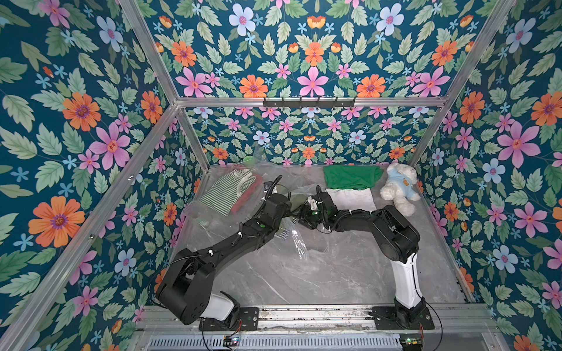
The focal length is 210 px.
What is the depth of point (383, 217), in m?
0.613
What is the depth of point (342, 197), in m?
1.055
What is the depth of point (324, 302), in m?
0.789
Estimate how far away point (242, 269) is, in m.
0.866
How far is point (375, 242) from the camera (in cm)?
59.0
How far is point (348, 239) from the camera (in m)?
0.939
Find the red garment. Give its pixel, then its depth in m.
(234, 205), 1.013 m
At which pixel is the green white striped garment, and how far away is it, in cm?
(219, 196), 104.0 cm
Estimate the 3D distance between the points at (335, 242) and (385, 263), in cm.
21.7
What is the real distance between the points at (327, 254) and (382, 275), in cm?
22.9
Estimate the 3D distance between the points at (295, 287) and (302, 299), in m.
0.049
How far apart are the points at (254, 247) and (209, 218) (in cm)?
49.9
